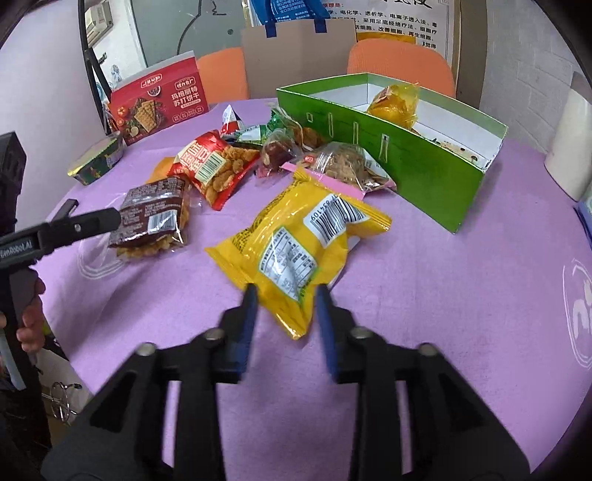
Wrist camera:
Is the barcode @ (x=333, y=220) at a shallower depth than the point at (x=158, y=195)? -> Yes
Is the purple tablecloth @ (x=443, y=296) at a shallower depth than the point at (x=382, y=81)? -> Yes
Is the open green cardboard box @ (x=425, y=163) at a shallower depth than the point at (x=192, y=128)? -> Yes
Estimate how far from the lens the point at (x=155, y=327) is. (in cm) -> 14.2 cm
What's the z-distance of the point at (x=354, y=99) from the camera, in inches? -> 14.1 in
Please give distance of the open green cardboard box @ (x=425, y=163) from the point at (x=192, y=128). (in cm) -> 41.7 cm
